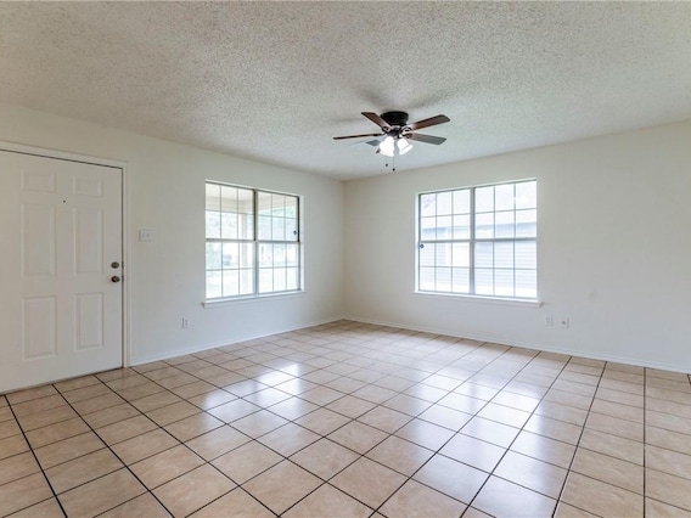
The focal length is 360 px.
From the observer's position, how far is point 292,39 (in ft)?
7.21

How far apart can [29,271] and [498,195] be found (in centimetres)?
525

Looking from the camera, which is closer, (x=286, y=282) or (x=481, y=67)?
(x=481, y=67)

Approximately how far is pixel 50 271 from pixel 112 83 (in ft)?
6.03

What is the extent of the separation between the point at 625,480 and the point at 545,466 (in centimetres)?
38

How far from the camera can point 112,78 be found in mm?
2664

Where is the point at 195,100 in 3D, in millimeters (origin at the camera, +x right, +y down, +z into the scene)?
(-1265, -1336, 3037)

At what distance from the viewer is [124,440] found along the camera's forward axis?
7.69 feet

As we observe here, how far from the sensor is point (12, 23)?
80.0 inches

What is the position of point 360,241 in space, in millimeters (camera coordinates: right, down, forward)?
(259, -304, 6274)

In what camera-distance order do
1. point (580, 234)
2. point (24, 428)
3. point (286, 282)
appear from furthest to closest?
point (286, 282)
point (580, 234)
point (24, 428)

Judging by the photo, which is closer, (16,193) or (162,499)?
(162,499)

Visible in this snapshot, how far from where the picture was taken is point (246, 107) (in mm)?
3199

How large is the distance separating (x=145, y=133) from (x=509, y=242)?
4.52 meters

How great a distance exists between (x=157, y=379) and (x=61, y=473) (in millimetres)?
1453

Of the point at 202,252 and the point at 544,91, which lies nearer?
the point at 544,91

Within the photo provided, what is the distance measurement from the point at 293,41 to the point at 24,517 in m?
2.85

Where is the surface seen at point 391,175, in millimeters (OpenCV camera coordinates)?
(731, -1340, 5851)

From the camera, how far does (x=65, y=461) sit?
2.12 m

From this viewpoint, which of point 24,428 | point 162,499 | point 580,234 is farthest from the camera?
point 580,234

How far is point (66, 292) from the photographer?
3.42m

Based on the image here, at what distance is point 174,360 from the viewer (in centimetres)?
405

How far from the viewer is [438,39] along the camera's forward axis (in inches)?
87.1
